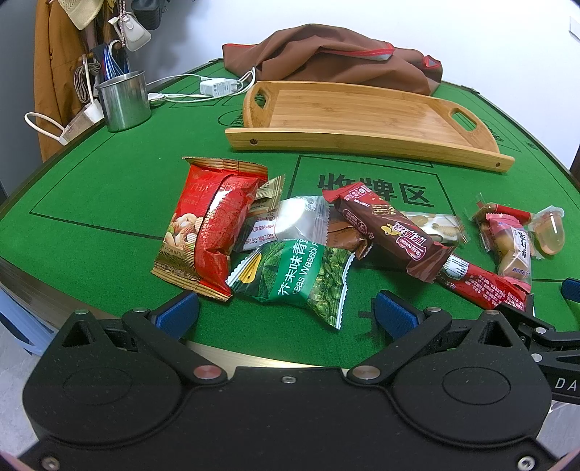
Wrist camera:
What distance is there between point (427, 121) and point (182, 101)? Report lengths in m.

Approx. 0.447 m.

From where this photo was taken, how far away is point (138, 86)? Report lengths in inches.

Approx. 14.0 in.

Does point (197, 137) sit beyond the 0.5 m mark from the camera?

No.

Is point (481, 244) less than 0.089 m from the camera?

No.

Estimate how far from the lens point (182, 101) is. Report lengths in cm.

Approx. 45.9 cm.

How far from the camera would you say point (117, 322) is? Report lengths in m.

Approx. 0.084 m.

